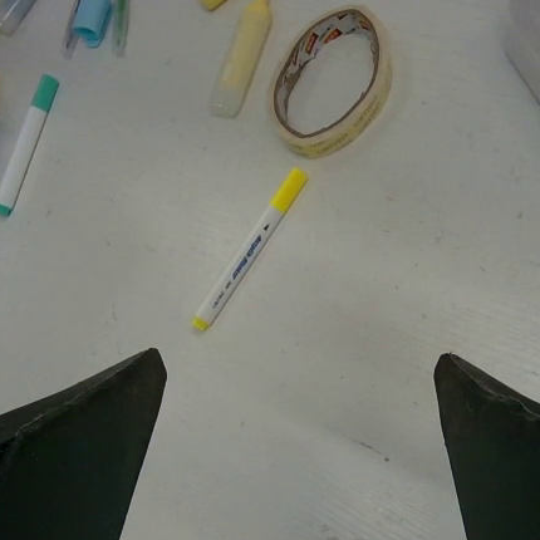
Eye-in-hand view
axial distance tip to the small spray bottle at x=253, y=25 - 298 millimeters
side offset the small spray bottle at x=253, y=25 - left by 44 millimeters
